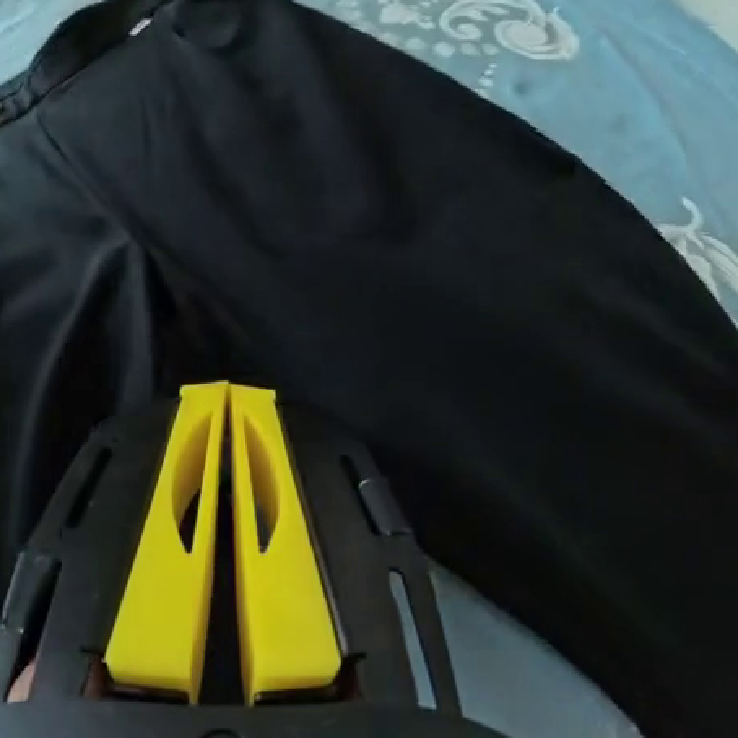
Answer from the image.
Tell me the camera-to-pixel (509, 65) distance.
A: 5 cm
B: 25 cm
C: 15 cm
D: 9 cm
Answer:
B
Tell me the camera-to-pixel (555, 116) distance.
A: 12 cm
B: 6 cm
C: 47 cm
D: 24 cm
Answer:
D
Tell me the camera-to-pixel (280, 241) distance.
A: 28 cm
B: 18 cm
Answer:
B
